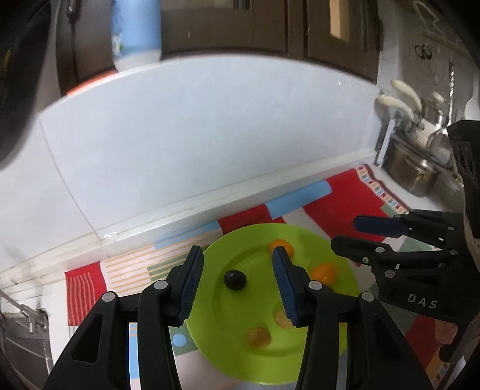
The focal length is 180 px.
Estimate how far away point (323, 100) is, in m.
0.253
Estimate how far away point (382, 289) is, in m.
0.070
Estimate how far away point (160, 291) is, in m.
0.072
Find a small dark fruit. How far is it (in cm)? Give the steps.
Location: (235, 280)
Edges: (223, 280), (247, 280)
Size in the image = 247 − 223 = 24 px
True size ≈ 2.8 cm
Distance from the camera = focal length × true size / size in the image = 180 × 2.8 / 24 = 21.0 cm
